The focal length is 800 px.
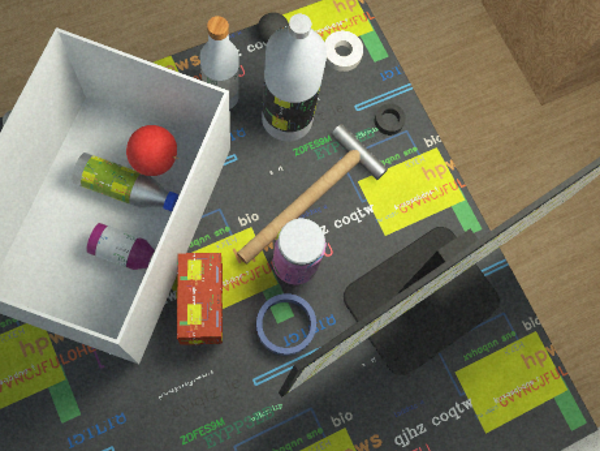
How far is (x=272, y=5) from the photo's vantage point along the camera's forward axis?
93.38 inches

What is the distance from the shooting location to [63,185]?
130.7 centimetres

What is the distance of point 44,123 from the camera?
1.222 m

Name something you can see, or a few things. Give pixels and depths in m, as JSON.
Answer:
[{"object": "monitor", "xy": [450, 301], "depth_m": 1.292}, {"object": "bottle", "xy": [120, 247], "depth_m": 1.235}]

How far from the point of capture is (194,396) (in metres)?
1.232

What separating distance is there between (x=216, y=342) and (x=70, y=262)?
0.263m

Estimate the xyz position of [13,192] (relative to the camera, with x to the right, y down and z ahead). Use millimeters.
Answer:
(-423, -49, 1204)

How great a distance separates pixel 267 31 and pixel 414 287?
0.662 metres

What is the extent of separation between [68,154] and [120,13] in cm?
113.0

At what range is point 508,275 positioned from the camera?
1.321m

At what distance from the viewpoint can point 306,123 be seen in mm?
1311

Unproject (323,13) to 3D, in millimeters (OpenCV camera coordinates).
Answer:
(42, -381, 1434)

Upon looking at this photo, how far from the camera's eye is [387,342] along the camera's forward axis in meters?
1.266

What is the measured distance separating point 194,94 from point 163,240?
24.0cm

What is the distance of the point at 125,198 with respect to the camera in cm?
126.9
